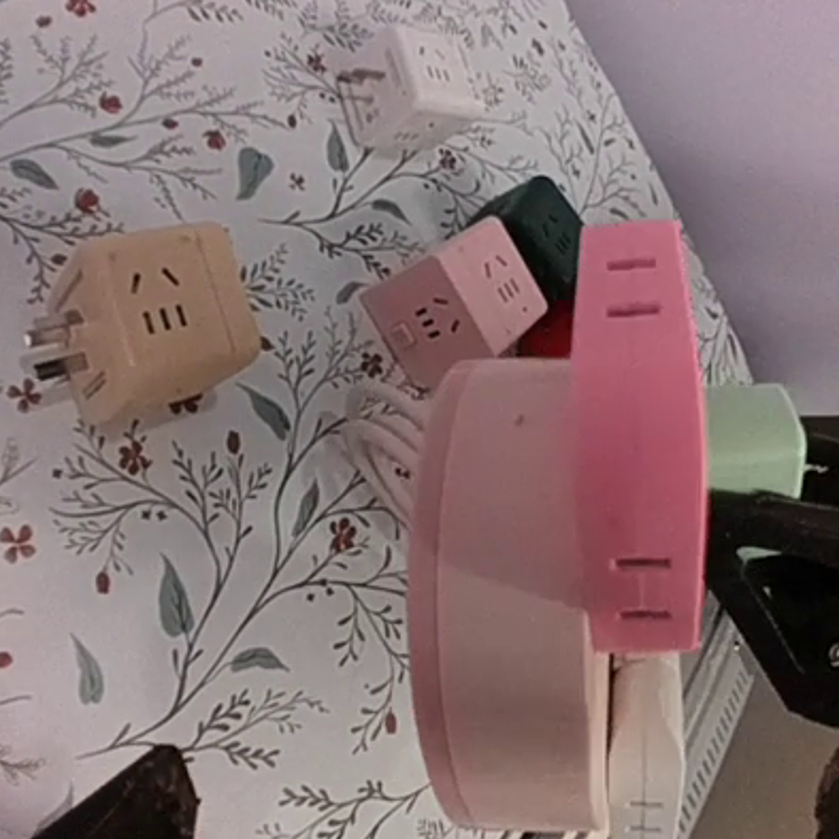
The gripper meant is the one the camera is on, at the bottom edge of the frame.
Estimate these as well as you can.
required lateral move for the white plug at column 409, row 94 - left
remaining fingertip advance to the white plug at column 409, row 94 - 0.325 m
fingers-to-white plug at column 409, row 94 vertical offset, tool frame - 0.097 m up
